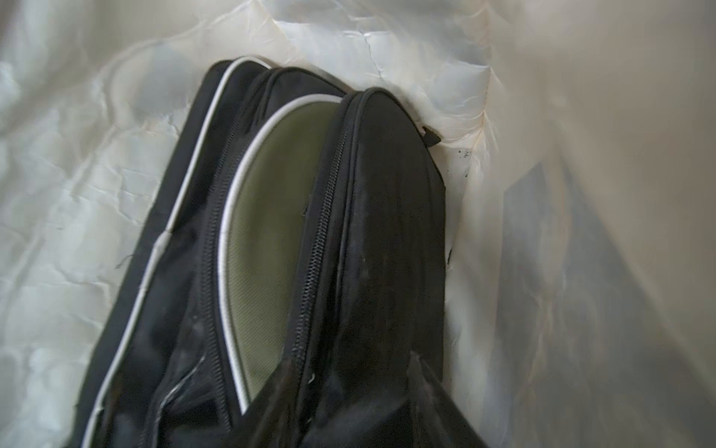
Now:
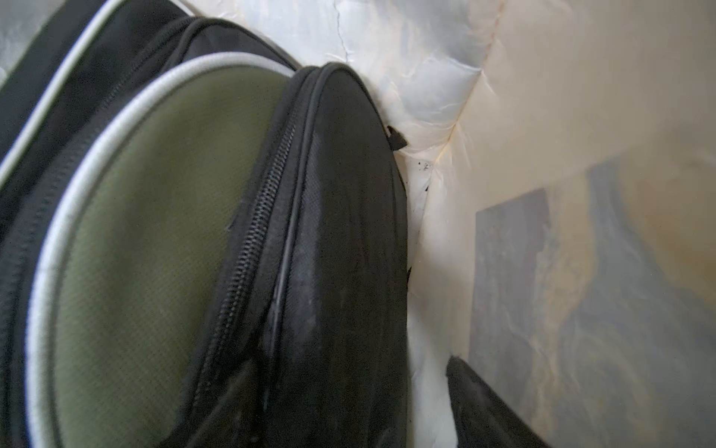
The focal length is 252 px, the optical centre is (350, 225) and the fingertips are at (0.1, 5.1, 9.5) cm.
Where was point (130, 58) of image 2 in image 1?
[238, 108]
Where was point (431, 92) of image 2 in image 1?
[452, 90]
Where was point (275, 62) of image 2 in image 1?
[329, 94]
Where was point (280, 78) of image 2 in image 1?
[332, 105]
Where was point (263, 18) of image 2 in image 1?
[316, 57]
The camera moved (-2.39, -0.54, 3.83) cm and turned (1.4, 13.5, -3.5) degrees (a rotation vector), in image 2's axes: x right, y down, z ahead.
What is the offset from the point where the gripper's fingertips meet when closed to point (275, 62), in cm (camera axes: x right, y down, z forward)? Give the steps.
Match in image 1: (329, 94)
Lens distortion: small
Without the rotation = (329, 94) rotated by (-1.4, -13.5, 3.5) degrees = (276, 93)
Disparity in y = 93 - 62 = 31 px
Pixels from centre = 93 - 225 = -132 px
Depth = (focal length * move down - pixels from centre * move ahead) / disparity = (252 * (-0.54) - (-132) * 3.83) / 31 = (-136.08 - (-505.56)) / 31 = 369.48 / 31 = 11.9 cm
Right of the camera ≈ -3.5 cm
Down from the camera ≈ -7.2 cm
Offset = (right, down, depth) - fingertips = (-3.5, -7.2, 11.9) - (0.1, 5.1, 9.5) = (-3.6, -12.3, 2.4) cm
Between the fingers? no
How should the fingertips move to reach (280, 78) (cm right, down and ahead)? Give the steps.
Match in image 1: (332, 105)
Lens distortion: small
Without the rotation = (332, 105) rotated by (-1.4, -13.5, 3.5) degrees = (278, 105)
Disparity in y = 105 - 78 = 27 px
Pixels from centre = 105 - 225 = -120 px
Depth = (focal length * move down - pixels from centre * move ahead) / disparity = (252 * (-0.54) - (-120) * 3.83) / 27 = (-136.08 - (-459.6)) / 27 = 323.52 / 27 = 12.0 cm
Right of the camera ≈ -3.3 cm
Down from the camera ≈ -6.5 cm
Offset = (right, down, depth) - fingertips = (-3.3, -6.5, 12.0) - (0.1, 5.1, 9.5) = (-3.4, -11.6, 2.5) cm
Between the fingers? no
